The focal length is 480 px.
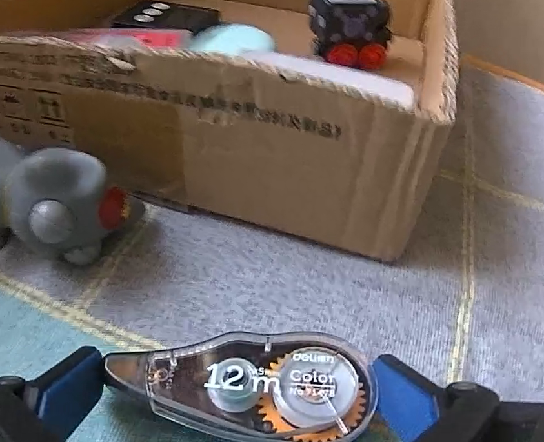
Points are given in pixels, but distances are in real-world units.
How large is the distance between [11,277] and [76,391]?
3.73 inches

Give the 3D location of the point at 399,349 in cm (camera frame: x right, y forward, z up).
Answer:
(5.0, 17.8, -4.9)

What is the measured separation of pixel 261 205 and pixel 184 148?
1.54 inches

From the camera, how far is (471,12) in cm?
92.6

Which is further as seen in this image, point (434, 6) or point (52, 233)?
point (434, 6)

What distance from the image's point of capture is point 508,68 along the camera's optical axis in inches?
38.36

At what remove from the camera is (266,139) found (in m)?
0.17

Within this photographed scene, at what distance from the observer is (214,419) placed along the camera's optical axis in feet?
0.41

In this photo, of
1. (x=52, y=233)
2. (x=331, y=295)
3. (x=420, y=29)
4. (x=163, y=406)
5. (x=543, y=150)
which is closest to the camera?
(x=163, y=406)

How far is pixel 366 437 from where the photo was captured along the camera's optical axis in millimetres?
150

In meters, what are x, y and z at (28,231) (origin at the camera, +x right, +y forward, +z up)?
(-0.091, 0.164, -0.003)

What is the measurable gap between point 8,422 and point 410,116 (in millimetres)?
141

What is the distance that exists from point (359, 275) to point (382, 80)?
8.6 cm

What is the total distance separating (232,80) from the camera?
0.16 metres

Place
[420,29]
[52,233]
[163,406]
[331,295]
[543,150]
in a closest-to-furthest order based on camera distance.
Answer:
1. [163,406]
2. [52,233]
3. [331,295]
4. [543,150]
5. [420,29]

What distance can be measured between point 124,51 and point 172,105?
0.03 metres

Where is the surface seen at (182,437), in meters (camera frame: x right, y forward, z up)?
(-0.029, 0.146, -0.071)

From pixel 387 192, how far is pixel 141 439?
0.12m

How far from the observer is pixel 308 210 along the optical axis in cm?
19.3

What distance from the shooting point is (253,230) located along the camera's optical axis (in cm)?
21.3

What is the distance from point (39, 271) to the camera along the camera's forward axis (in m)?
0.19

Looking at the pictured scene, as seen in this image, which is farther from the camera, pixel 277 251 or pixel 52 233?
pixel 277 251

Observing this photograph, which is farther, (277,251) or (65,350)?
(277,251)
